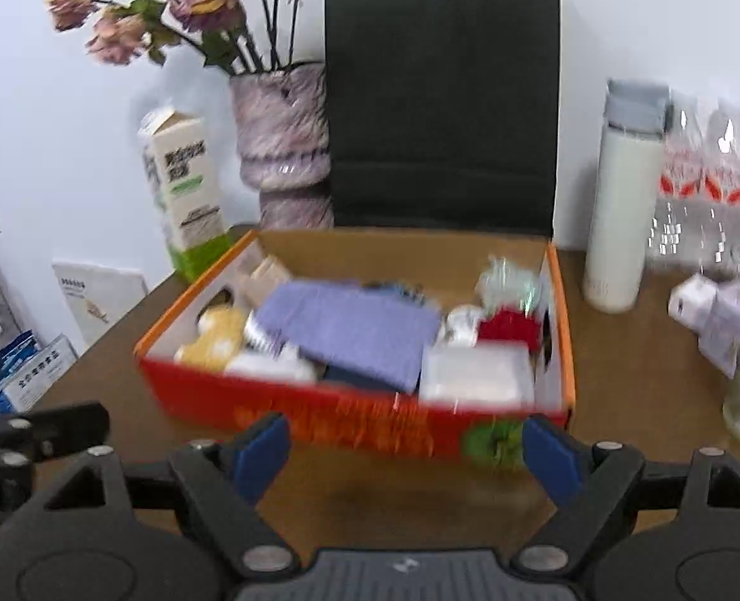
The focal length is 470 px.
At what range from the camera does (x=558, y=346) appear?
31.3 cm

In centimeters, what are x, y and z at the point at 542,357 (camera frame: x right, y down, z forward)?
(14.1, 4.7, 36.5)

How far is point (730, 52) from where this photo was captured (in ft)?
1.171

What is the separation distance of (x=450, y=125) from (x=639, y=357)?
0.964ft

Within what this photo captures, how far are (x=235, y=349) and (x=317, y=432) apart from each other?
9.9 cm

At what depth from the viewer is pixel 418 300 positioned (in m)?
0.461

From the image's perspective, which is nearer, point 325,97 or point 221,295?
point 221,295

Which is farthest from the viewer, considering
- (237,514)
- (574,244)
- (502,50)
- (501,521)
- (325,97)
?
(574,244)

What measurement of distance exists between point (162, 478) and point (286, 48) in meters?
0.505

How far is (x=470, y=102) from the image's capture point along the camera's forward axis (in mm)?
428

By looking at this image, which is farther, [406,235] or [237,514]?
[406,235]

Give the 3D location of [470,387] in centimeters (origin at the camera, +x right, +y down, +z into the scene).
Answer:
(7.1, 6.2, 32.7)

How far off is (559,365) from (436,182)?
0.262 metres

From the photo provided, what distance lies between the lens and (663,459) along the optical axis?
0.290 metres

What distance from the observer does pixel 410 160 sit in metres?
0.487

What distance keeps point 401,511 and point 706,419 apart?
0.262m

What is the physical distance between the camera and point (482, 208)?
1.579 ft

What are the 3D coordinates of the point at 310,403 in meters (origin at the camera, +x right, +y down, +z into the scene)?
(-0.039, 0.067, 0.303)

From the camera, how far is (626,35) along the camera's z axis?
405 mm

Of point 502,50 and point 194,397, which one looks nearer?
point 194,397

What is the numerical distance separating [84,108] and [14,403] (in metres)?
0.928

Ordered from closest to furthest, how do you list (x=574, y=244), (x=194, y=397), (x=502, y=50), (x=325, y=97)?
(x=194, y=397) < (x=502, y=50) < (x=325, y=97) < (x=574, y=244)

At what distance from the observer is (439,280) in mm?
488
